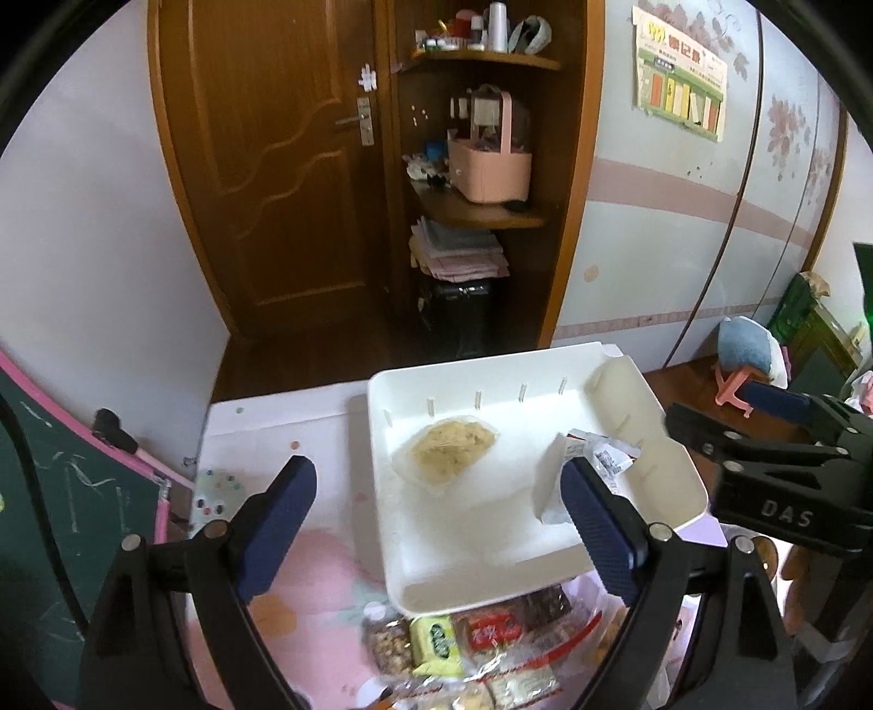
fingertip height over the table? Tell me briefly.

I'd estimate 23 cm.

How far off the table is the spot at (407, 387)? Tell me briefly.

It's 6 cm up.

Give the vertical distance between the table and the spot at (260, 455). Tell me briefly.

Its height is 0 cm.

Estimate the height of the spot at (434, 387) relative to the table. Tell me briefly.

It's 5 cm up.

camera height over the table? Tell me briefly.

It's 35 cm up.

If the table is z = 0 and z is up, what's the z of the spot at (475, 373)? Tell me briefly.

Its height is 6 cm.

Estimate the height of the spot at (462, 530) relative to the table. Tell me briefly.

It's 0 cm up.

